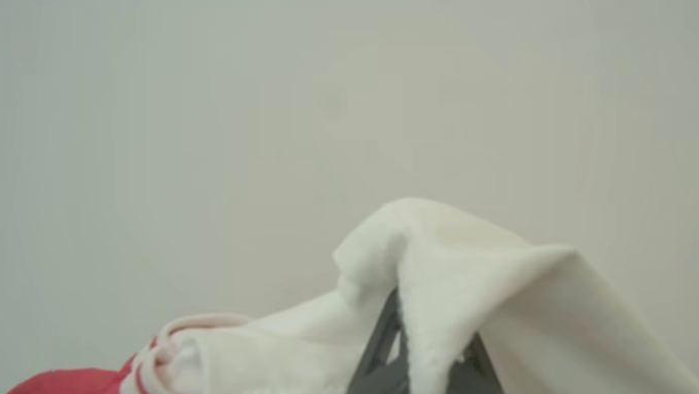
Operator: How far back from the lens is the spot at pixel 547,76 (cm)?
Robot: About 37 cm
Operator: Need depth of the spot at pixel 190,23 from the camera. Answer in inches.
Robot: About 19 in
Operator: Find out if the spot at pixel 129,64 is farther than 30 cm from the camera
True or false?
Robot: True
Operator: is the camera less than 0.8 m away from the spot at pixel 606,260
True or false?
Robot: True
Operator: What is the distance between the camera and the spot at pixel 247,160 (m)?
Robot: About 0.48 m
